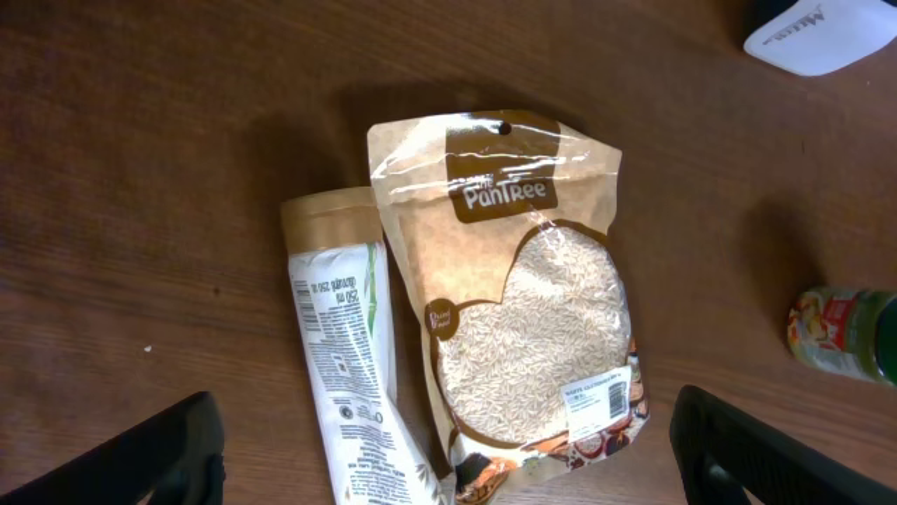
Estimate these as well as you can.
- Which way, right or left, should a helper shove the green-lidded jar, as seen by the camera, so the gap between it and the gripper shrinks?
- Left
- Reading the scene right to left like a line of text, which comes first, the green-lidded jar or the PanTree rice pouch?
- The green-lidded jar
